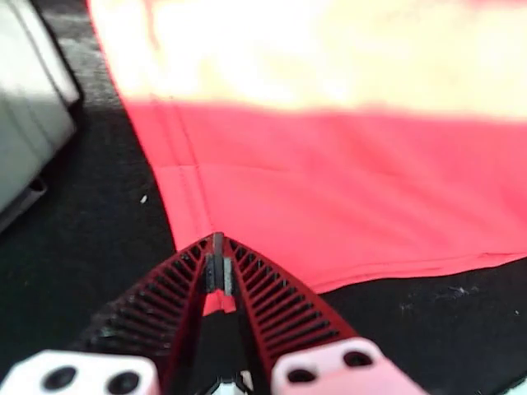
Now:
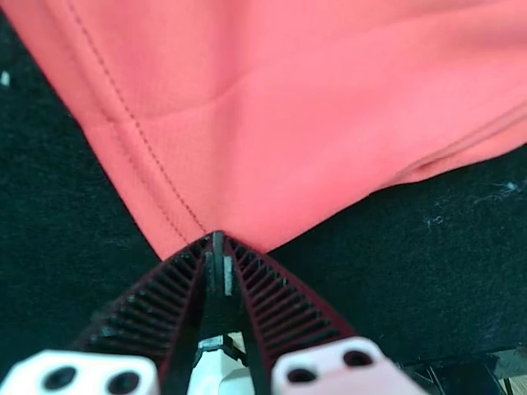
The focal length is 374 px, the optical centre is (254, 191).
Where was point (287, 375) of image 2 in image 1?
on the gripper
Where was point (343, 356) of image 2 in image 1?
on the gripper
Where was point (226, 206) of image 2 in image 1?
hidden
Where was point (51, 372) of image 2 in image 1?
on the gripper
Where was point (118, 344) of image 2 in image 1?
on the gripper
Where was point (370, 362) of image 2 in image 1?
on the gripper
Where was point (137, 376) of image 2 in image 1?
on the gripper
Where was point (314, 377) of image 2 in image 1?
on the gripper
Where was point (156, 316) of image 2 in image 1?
on the gripper
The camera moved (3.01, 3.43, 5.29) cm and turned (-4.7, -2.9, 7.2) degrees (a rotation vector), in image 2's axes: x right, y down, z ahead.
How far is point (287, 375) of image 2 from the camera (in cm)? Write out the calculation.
In image 1: it moves with the camera, so can't triangulate
Depth by eye ≈ 7.4 cm
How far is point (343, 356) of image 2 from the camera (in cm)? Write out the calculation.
In image 1: it moves with the camera, so can't triangulate
Depth by eye ≈ 7.8 cm
